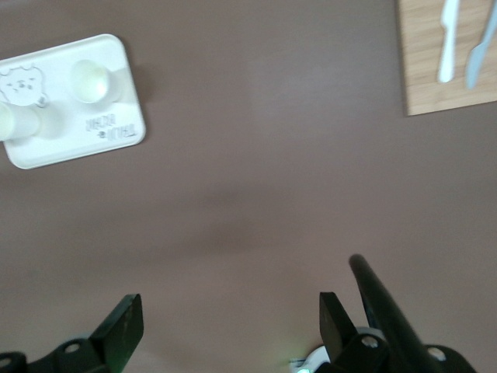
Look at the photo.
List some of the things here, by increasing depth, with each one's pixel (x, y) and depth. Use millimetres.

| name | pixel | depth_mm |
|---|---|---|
| white knife | [450, 11] | 533 |
| wooden cutting board | [422, 32] | 544 |
| light blue knife | [477, 54] | 545 |
| white cup | [15, 121] | 552 |
| white cup | [90, 81] | 568 |
| white tray | [71, 128] | 629 |

